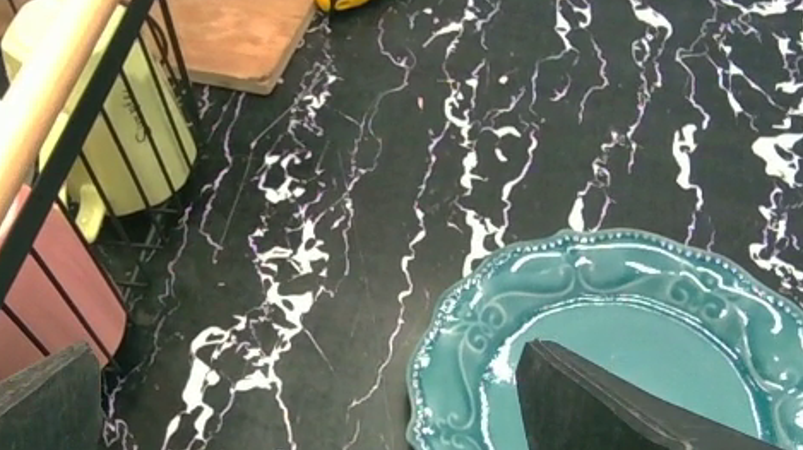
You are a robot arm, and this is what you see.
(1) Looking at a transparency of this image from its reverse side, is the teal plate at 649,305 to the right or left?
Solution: left
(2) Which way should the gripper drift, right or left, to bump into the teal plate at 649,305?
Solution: right
